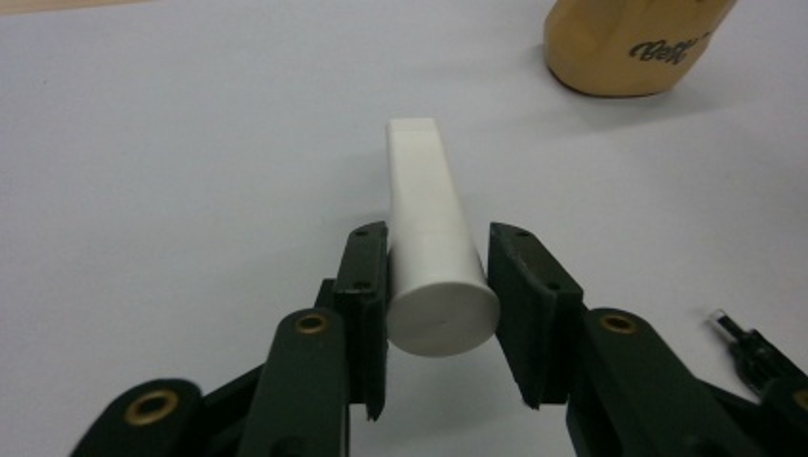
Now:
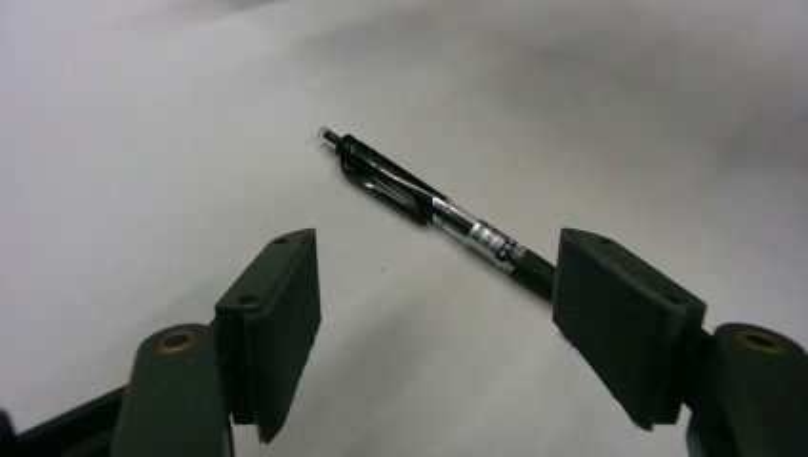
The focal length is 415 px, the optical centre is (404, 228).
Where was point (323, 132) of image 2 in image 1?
[716, 313]
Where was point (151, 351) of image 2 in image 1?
on the gripper
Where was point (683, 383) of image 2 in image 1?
on the gripper
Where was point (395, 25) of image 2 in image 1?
[765, 178]
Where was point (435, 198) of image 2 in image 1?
out of view
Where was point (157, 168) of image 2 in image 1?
hidden
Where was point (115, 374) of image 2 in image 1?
out of view
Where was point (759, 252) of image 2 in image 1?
out of view
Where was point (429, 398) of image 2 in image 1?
out of view
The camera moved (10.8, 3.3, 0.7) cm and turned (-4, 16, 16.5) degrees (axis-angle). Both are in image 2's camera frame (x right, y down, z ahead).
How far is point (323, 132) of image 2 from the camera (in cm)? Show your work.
In image 1: (716, 313)
Lens distortion: small
Without the rotation = (716, 313) rotated by (4, -16, -16.5) degrees = (568, 210)
Disparity in x = 568 - 323 = 245 px
Pixels from centre = 568 - 404 = 164 px
Depth = (focal length * move right - pixels from centre * move ahead) / disparity = (415 * 10.8 - 164 * 0.7) / 245 = (4482 - 114.8) / 245 = 4367.2 / 245 = 17.8 cm
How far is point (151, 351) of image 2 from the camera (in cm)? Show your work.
In image 1: it moves with the camera, so can't triangulate
Depth by eye ≈ 6.3 cm
